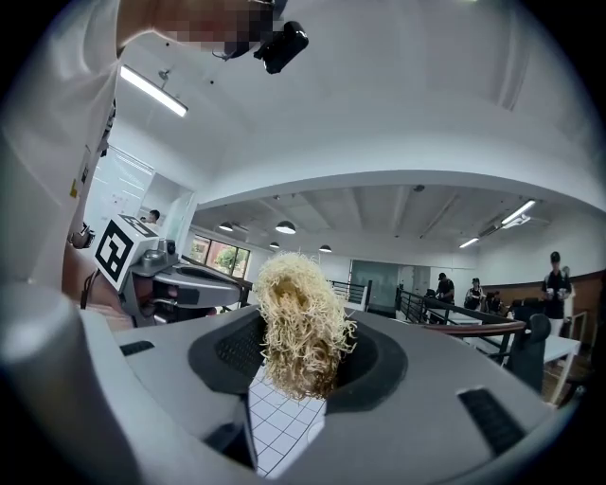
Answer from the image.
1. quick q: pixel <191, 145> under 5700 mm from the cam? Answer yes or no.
Yes.
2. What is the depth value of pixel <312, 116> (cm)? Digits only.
175.0
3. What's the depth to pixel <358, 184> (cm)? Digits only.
132.4
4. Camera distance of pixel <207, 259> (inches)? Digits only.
249.4
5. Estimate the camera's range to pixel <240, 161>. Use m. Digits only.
2.376
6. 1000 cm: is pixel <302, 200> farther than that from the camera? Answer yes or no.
No.
